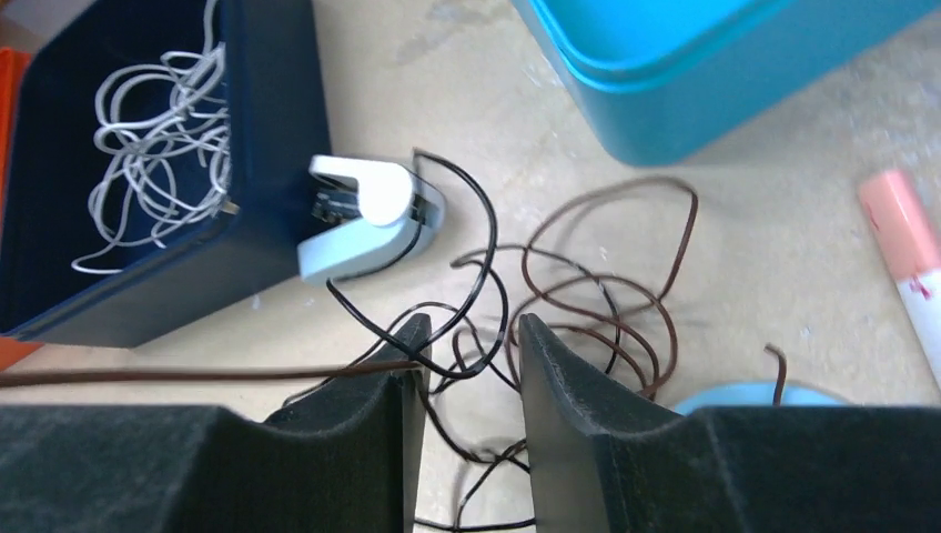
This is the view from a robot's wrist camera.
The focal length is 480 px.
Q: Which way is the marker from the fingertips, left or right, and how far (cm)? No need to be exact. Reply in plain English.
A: 12 centimetres right, approximately.
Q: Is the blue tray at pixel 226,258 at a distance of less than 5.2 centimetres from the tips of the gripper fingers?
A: No.
